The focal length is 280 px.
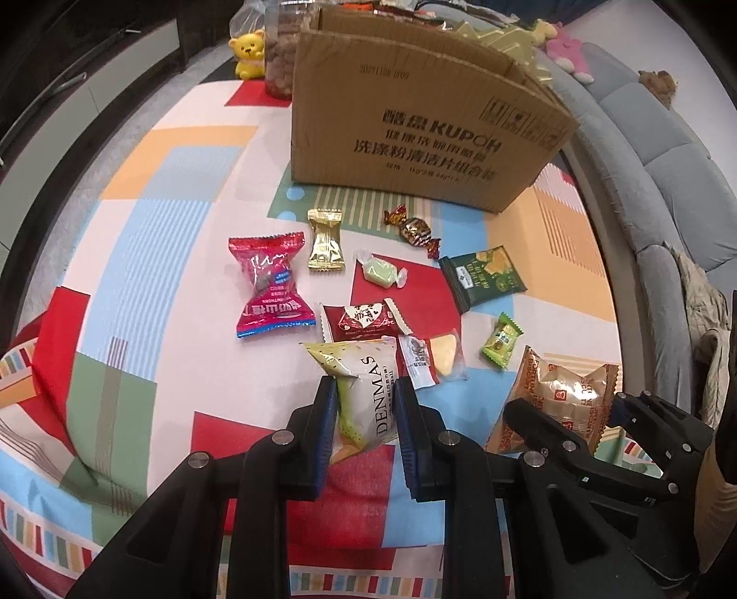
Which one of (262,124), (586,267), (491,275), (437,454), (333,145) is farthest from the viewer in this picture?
(586,267)

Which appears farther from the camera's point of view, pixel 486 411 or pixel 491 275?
pixel 491 275

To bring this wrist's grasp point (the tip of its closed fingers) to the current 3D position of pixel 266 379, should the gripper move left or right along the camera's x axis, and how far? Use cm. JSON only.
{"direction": "left", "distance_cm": 7.1}

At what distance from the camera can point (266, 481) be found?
0.059 metres

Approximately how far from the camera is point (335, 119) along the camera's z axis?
0.561ft

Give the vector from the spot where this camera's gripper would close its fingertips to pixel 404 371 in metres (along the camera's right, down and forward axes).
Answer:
(0.029, 0.008, 0.073)

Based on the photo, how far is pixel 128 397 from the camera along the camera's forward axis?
161 mm

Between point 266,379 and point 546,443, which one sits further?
point 266,379

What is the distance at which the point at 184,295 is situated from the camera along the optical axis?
0.196m

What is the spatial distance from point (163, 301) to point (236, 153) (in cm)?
17.7

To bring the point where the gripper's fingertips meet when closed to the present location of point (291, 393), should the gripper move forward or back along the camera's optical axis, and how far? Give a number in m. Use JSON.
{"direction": "forward", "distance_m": 0.061}

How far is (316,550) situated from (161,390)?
0.557 ft

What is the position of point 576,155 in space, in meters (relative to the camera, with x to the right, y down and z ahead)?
(0.927, -0.691, 0.839)

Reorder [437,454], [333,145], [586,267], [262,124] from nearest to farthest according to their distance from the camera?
[437,454], [333,145], [262,124], [586,267]

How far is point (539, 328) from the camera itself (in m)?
0.253

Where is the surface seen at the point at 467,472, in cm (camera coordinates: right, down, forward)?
(2.7, 4.2, 6.2)

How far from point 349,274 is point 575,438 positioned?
19.5 cm

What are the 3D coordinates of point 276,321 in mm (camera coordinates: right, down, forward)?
(-63, 6, 192)

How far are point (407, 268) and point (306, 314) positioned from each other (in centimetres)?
9.6

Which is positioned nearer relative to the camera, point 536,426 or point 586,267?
point 536,426

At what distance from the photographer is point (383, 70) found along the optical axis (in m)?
0.130

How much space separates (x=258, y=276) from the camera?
18.4 centimetres

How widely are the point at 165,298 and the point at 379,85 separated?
8.98 inches

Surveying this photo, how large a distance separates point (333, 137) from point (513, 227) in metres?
0.226

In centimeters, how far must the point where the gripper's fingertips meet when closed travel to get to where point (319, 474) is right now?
6.2

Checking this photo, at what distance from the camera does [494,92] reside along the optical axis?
0.136 meters

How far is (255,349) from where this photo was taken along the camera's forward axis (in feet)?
0.644
